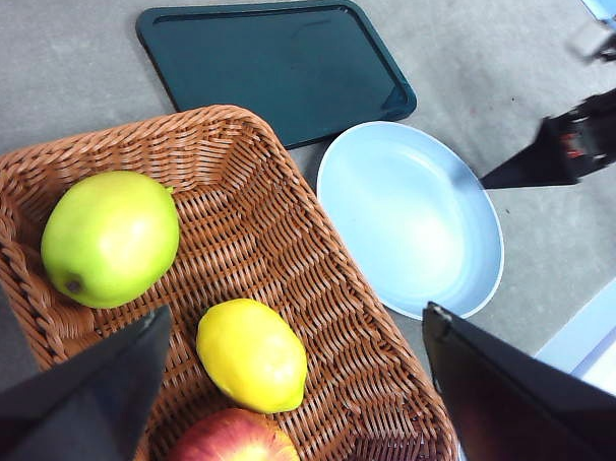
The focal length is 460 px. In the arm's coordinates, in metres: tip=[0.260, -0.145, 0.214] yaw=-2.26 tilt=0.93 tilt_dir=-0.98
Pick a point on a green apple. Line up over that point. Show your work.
Green apple: at (111, 238)
Going straight down, the gripper lands at: (186, 412)
Error right in the picture ≈ -0.062 m
Error up in the picture ≈ 0.076 m
Picture right, in the arm's axes = (cos(yaw), sin(yaw)) = (cos(-2.26), sin(-2.26)) = (-0.636, -0.772)
Picture up, in the arm's axes = (-sin(yaw), cos(yaw)) = (0.772, -0.636)
Move = error right × picture right + error up × picture up = -0.062 × (-0.636, -0.772) + 0.076 × (0.772, -0.636) = (0.098, 0.000) m
New position = tip + move = (0.260, -0.145) + (0.098, 0.000) = (0.358, -0.145) m
Length of the move = √(0.098² + 0.000²) = 0.098 m
Lined up before the move (within 0.02 m)? 0.098 ≥ 0.02, so no
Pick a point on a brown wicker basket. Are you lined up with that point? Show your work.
Brown wicker basket: at (300, 277)
Going straight down, the gripper lands at: (186, 412)
Error right in the picture ≈ 0.070 m
Error up in the picture ≈ 0.095 m
Picture right, in the arm's axes = (cos(yaw), sin(yaw)) = (cos(-2.26), sin(-2.26)) = (-0.636, -0.772)
Picture up, in the arm's axes = (-sin(yaw), cos(yaw)) = (0.772, -0.636)
Move = error right × picture right + error up × picture up = 0.070 × (-0.636, -0.772) + 0.095 × (0.772, -0.636) = (0.029, -0.114) m
New position = tip + move = (0.260, -0.145) + (0.029, -0.114) = (0.289, -0.259) m
Length of the move = √(0.029² + (-0.114)²) = 0.118 m
Lined up (within 0.02 m)? 0.118 ≥ 0.02, so no
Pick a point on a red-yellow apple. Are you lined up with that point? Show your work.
Red-yellow apple: at (233, 444)
Going straight down, the gripper lands at: (186, 412)
Error right in the picture ≈ 0.019 m
Error up in the picture ≈ -0.021 m
Picture right, in the arm's axes = (cos(yaw), sin(yaw)) = (cos(-2.26), sin(-2.26)) = (-0.636, -0.772)
Picture up, in the arm's axes = (-sin(yaw), cos(yaw)) = (0.772, -0.636)
Move = error right × picture right + error up × picture up = 0.019 × (-0.636, -0.772) + (-0.021) × (0.772, -0.636) = (-0.028, -0.001) m
New position = tip + move = (0.260, -0.145) + (-0.028, -0.001) = (0.232, -0.146) m
Length of the move = √((-0.028)² + (-0.001)²) = 0.028 m
Lined up (within 0.02 m)? 0.028 ≥ 0.02, so no
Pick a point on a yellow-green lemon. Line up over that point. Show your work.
Yellow-green lemon: at (250, 354)
Going straight down, the gripper lands at: (186, 412)
Error right in the picture ≈ 0.024 m
Error up in the picture ≈ 0.025 m
Picture right, in the arm's axes = (cos(yaw), sin(yaw)) = (cos(-2.26), sin(-2.26)) = (-0.636, -0.772)
Picture up, in the arm's axes = (-sin(yaw), cos(yaw)) = (0.772, -0.636)
Move = error right × picture right + error up × picture up = 0.024 × (-0.636, -0.772) + 0.025 × (0.772, -0.636) = (0.004, -0.034) m
New position = tip + move = (0.260, -0.145) + (0.004, -0.034) = (0.264, -0.179) m
Length of the move = √(0.004² + (-0.034)²) = 0.034 m
Lined up before the move (within 0.02 m)? 0.034 ≥ 0.02, so no
